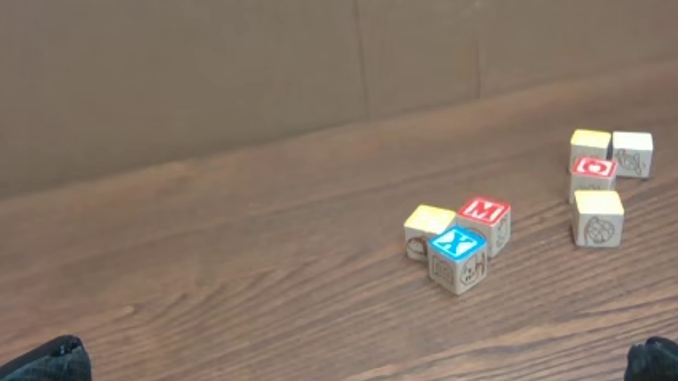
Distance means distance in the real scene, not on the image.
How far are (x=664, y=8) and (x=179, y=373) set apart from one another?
0.709 m

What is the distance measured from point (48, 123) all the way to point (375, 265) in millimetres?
419

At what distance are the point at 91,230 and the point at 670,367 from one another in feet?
1.655

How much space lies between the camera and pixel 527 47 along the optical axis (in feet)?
2.098

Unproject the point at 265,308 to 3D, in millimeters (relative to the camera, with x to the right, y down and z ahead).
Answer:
(-51, 82, 365)

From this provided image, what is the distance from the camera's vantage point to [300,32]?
1.899 feet

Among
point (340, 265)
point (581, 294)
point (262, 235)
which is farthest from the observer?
point (262, 235)

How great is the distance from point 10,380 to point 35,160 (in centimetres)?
60.4

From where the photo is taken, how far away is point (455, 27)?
0.609m

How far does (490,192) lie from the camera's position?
455 millimetres

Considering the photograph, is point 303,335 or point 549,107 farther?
point 549,107

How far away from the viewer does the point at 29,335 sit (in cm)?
37.4

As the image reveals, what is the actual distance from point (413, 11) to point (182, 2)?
255mm

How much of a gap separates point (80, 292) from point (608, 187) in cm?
42.1

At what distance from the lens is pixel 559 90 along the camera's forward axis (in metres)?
0.632

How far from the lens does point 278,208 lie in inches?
18.97

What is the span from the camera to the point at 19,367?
7.7 cm

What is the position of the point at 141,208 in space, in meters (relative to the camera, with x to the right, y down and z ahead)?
(-0.196, 0.017, 0.519)

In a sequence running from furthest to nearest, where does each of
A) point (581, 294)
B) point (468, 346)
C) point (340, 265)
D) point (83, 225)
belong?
point (83, 225) > point (340, 265) > point (581, 294) > point (468, 346)

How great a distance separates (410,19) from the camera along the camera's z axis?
595 millimetres

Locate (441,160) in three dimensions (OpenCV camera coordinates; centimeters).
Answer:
(10.3, -3.1, 51.9)

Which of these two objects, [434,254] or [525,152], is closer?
[434,254]

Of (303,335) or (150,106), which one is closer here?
(303,335)
